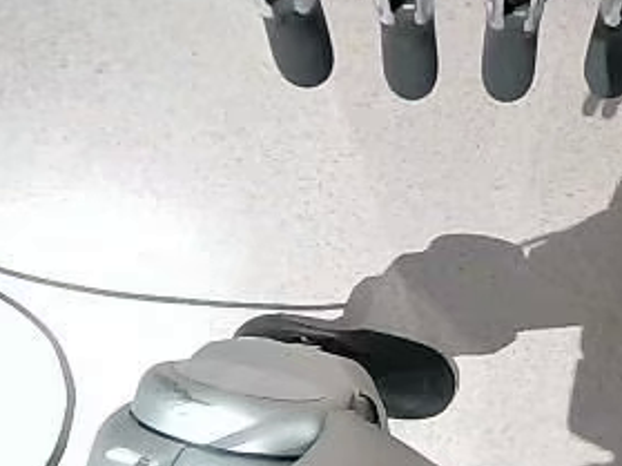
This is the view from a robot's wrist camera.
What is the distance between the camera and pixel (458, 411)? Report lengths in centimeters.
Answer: 63.4 centimeters, roughly.
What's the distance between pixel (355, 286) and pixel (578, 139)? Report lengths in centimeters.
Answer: Best guess: 26.4 centimeters.
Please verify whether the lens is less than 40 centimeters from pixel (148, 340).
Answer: Nope
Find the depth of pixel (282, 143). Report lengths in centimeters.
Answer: Depth: 64.9 centimeters.
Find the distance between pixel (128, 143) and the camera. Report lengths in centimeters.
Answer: I'd say 64.8 centimeters.
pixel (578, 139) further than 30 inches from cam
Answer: Nope
